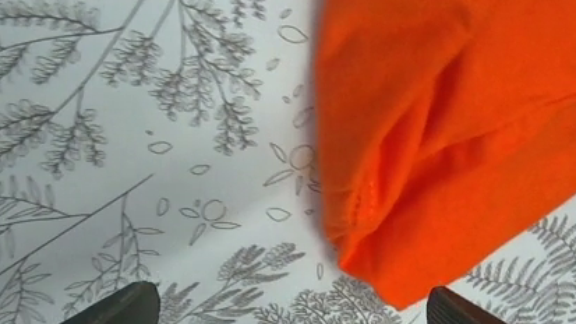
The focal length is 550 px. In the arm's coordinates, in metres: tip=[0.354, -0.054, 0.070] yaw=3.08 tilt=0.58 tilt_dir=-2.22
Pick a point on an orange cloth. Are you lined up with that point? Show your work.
Orange cloth: at (513, 37)
Where the gripper would land: (236, 224)
Gap right in the image ≈ 0.092 m
Gap up in the image ≈ 0.064 m
Image right, in the arm's axes = (cos(yaw), sin(yaw)) = (cos(3.08), sin(3.08)) = (-0.998, 0.062)
Image up, in the arm's axes = (-sin(yaw), cos(yaw)) = (-0.062, -0.998)
Move = gap right × image right + gap up × image up = 0.092 × (-0.998, 0.062) + 0.064 × (-0.062, -0.998) = (-0.096, -0.058) m
New position = tip + move = (0.354, -0.054) + (-0.096, -0.058) = (0.258, -0.112) m
Distance to move = √((-0.096)² + (-0.058)²) = 0.112 m
Lined up (within 0.02 m)? 0.112 ≥ 0.02, so no
